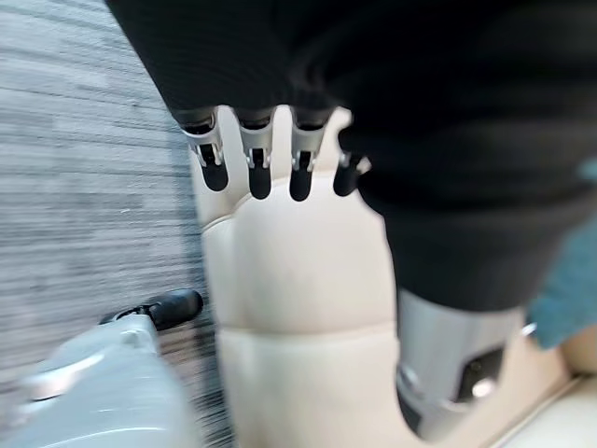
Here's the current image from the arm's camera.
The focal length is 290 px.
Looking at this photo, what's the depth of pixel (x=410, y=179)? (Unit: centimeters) 6 centimeters.
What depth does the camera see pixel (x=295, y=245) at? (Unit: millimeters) 356 millimeters.
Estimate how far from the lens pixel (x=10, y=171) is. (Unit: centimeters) 54 centimeters.
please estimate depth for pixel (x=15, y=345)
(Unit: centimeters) 51 centimeters.
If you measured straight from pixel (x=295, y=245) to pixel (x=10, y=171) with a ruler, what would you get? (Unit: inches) 23 inches.
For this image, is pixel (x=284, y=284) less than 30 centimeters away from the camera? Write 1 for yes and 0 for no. 0
